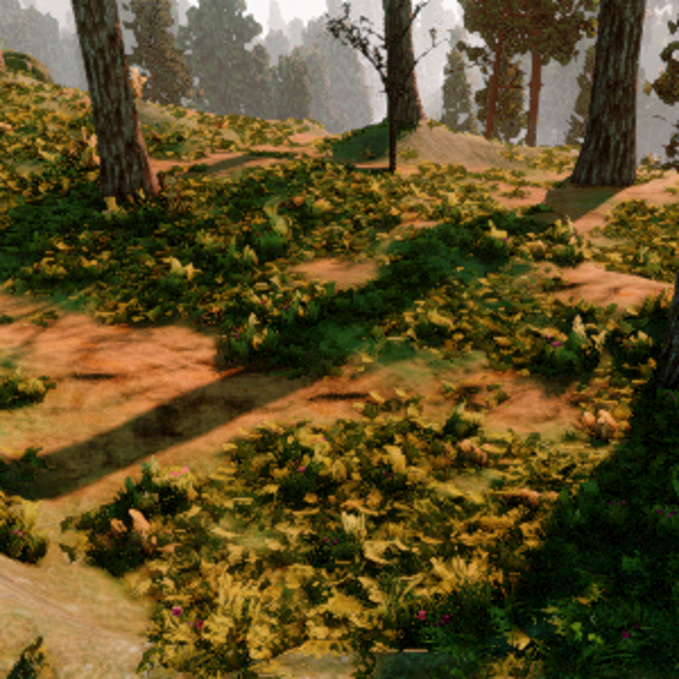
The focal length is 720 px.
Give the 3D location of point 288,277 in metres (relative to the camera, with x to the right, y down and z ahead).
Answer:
(-0.73, -0.91, 11.36)

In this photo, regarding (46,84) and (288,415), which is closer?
(288,415)

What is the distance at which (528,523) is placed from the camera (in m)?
5.66

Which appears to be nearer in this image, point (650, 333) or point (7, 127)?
point (650, 333)

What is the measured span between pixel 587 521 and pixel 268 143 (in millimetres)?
17455

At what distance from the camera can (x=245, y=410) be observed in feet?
26.7

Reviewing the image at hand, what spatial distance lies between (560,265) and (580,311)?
76.7 inches

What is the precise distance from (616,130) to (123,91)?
36.2 ft

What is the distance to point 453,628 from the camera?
4198 mm

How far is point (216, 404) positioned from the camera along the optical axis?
828 centimetres

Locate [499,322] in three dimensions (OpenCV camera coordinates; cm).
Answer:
(219, -20, 967)

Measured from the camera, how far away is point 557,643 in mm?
3244

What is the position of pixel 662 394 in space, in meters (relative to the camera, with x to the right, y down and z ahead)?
(3.62, 0.63, 7.77)

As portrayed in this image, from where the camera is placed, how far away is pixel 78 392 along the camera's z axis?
27.8 ft

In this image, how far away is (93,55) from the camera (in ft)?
44.7

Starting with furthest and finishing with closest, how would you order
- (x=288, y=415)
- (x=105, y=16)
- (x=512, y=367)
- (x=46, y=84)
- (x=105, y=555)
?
(x=46, y=84) → (x=105, y=16) → (x=512, y=367) → (x=288, y=415) → (x=105, y=555)

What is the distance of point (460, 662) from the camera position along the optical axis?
9.54 feet

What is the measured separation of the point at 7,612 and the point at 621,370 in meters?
7.24

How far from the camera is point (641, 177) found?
18.7m

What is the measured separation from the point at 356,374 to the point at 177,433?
7.63ft

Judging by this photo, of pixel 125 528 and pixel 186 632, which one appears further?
pixel 125 528

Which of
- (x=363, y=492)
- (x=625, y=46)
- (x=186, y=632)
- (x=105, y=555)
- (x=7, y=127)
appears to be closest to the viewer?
(x=186, y=632)

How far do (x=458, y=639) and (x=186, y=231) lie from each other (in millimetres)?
11066
